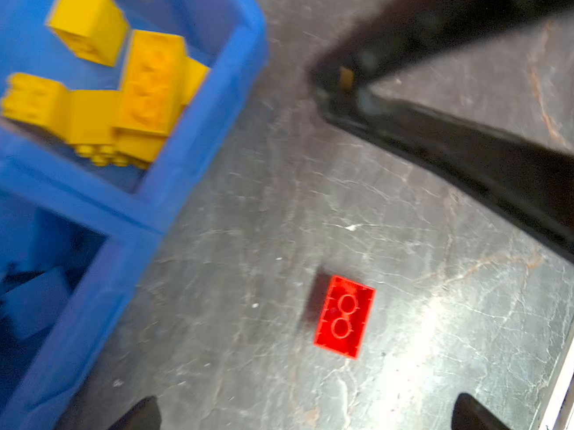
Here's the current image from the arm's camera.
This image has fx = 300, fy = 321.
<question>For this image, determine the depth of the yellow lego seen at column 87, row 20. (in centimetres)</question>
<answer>21.9</answer>
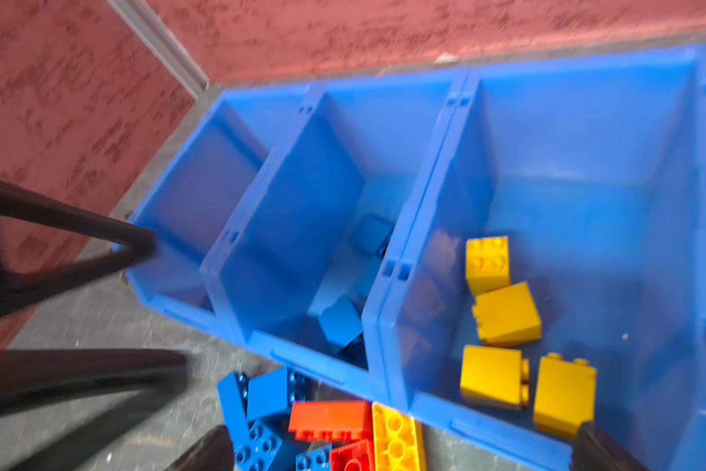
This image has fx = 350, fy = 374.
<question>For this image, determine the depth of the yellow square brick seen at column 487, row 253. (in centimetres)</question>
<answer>26.9</answer>
